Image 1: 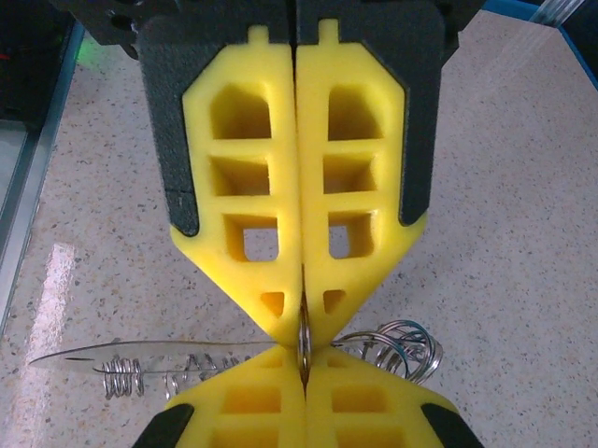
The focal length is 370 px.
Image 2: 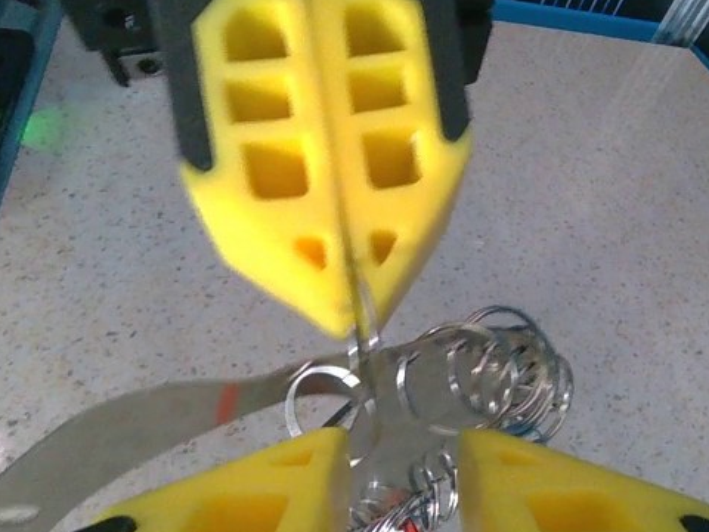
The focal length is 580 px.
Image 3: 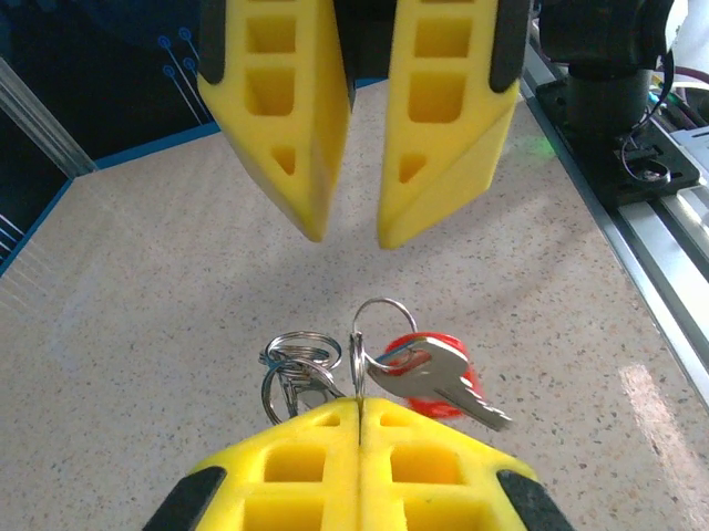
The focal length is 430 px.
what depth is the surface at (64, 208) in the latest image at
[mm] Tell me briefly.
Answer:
The surface at (64, 208) in the latest image sits about 664 mm away.
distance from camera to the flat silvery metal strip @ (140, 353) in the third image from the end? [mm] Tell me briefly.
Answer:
Close to 232 mm.
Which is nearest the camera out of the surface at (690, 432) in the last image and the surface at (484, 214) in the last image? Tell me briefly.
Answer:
It's the surface at (690, 432) in the last image.
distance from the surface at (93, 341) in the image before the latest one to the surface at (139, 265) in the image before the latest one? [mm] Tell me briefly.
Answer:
About 53 mm.
